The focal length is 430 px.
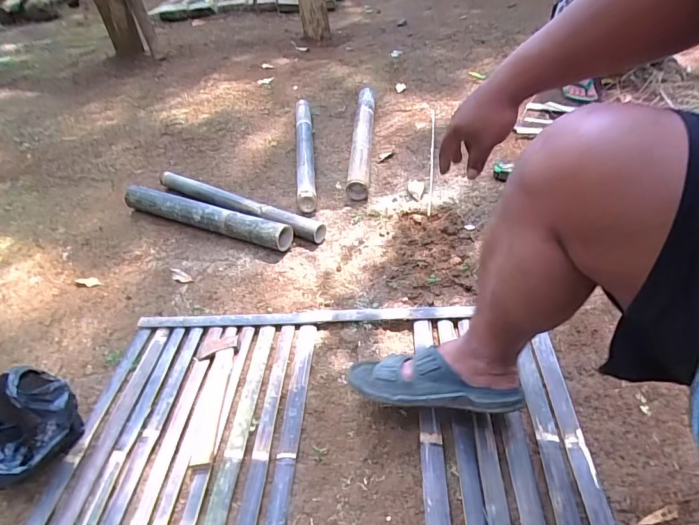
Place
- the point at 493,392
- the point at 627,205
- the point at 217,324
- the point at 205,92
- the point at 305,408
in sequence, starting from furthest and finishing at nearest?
the point at 205,92 → the point at 217,324 → the point at 305,408 → the point at 493,392 → the point at 627,205

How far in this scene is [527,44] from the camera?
45.3 centimetres

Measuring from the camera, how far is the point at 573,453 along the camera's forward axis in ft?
2.228

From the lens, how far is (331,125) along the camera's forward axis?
167.4cm

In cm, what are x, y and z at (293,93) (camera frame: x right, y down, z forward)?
(-25.5, -76.9, 194.6)

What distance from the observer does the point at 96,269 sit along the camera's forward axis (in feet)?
3.820

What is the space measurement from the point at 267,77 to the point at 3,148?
1167 mm

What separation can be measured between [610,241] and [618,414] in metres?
0.500

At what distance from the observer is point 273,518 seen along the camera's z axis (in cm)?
65.2

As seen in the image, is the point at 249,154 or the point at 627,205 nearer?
the point at 627,205

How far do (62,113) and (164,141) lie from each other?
2.147 ft

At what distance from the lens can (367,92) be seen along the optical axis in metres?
1.691

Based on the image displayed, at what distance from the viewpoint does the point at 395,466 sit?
27.80 inches

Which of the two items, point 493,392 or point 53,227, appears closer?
point 493,392

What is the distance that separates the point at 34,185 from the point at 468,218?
4.889 ft

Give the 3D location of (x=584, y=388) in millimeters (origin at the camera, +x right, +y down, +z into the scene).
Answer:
(423, 226, 768)

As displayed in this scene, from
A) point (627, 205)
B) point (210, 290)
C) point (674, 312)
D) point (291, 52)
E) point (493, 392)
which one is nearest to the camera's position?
point (627, 205)

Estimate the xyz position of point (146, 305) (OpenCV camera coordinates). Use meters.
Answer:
(-0.499, 0.105, 1.052)

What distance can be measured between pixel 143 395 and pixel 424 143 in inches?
46.40

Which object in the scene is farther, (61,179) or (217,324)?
(61,179)

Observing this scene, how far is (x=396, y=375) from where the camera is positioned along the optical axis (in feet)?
2.258

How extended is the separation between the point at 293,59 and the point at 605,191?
2175 millimetres

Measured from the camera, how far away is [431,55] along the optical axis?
2150mm
